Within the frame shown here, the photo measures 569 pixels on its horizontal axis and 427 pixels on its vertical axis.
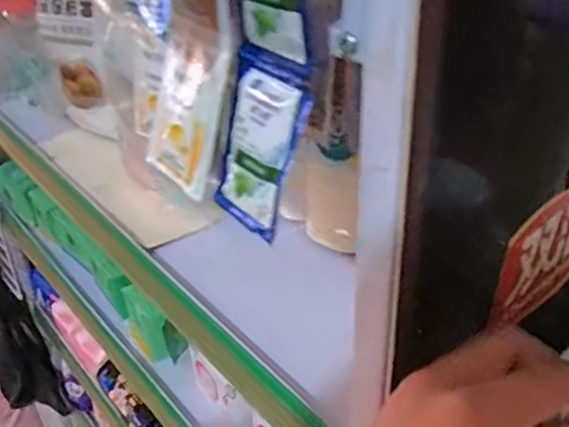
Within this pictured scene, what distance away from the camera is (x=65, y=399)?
4.173ft

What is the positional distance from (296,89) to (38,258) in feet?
3.182

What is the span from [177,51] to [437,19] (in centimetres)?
11.7

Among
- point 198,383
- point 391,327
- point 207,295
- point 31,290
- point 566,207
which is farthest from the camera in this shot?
point 31,290

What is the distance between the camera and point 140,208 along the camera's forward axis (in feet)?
1.911

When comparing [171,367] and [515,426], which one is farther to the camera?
[171,367]

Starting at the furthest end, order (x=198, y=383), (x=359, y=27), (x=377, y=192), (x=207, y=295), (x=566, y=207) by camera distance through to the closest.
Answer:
(x=198, y=383), (x=207, y=295), (x=566, y=207), (x=377, y=192), (x=359, y=27)

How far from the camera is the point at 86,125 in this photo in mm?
739

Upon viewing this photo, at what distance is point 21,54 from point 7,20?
55 millimetres

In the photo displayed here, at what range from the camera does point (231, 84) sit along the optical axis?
24.9 cm

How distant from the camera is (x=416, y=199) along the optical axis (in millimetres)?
233

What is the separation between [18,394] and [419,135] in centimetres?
139.3

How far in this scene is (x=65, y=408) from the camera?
4.223 feet

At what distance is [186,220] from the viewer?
23.22 inches

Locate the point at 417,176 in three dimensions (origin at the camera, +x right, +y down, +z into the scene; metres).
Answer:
(0.049, -0.014, 0.226)

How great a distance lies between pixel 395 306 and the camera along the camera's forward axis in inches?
10.31

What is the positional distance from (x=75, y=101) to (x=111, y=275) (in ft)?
0.703

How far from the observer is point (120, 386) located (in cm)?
88.9

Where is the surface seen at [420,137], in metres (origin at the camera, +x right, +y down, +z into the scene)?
(0.049, -0.027, 0.218)

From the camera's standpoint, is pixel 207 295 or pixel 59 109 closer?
pixel 207 295

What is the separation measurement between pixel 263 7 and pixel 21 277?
1.067m

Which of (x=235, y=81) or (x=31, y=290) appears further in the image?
(x=31, y=290)

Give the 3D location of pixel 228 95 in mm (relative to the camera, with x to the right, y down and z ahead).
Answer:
(-23, -49, 251)
